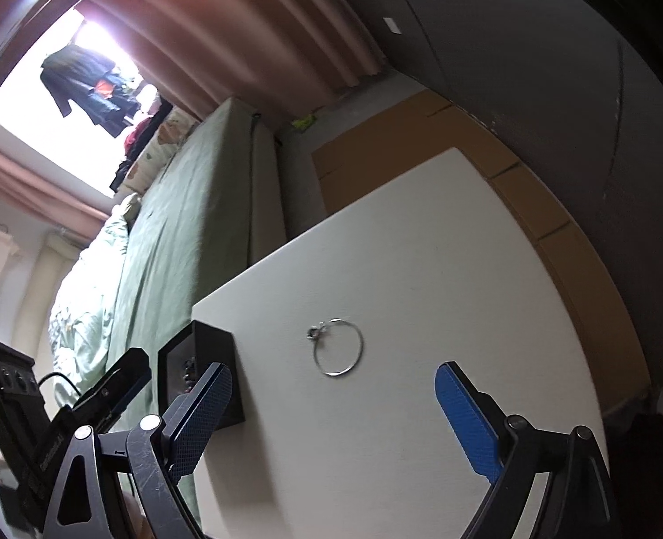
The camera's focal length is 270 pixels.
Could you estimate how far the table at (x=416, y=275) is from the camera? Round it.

21 cm.

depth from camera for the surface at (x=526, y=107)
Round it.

45 cm, roughly.

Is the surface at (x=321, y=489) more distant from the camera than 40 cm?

No

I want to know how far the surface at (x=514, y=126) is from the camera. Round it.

Maybe 56 cm.

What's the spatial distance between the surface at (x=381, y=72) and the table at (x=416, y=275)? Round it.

Somewhere around 164 cm.

